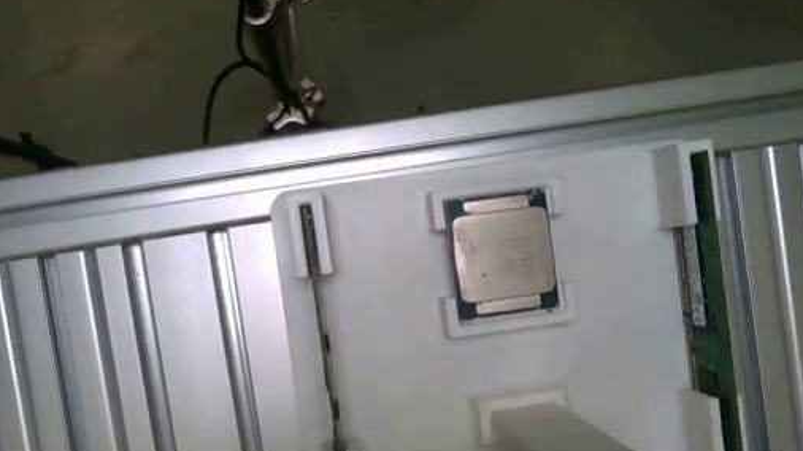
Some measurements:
Jaw opening for the processor chip? Round it.
=> approx. 0.04 meters
Depth estimate for the processor chip, please. Round it.
=> approx. 0.27 meters
